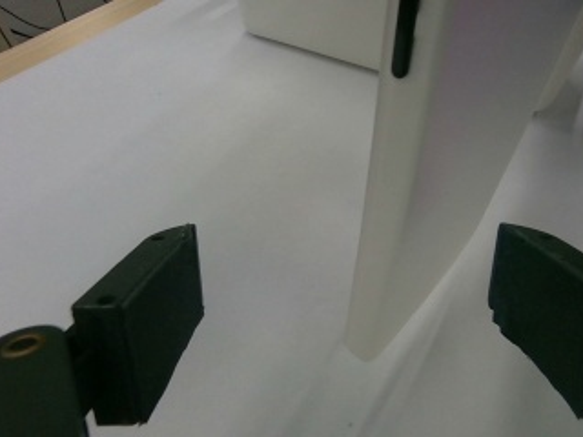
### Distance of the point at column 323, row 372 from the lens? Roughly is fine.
Estimated at 17 cm.

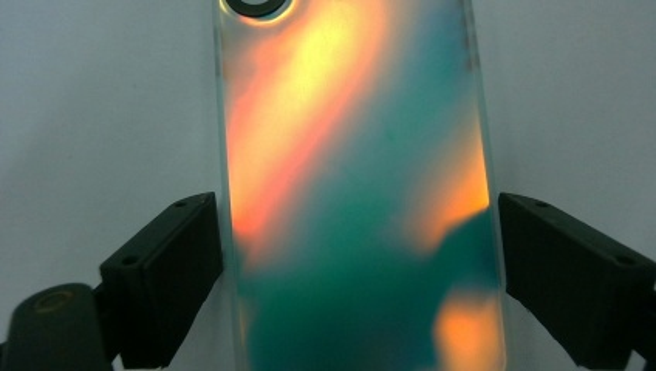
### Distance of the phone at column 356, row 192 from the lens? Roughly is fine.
Estimated at 9 cm.

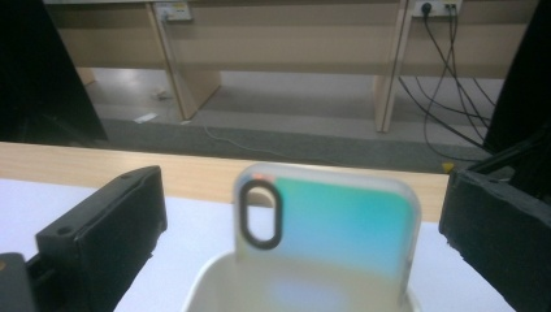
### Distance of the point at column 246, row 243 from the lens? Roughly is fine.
Estimated at 13 cm.

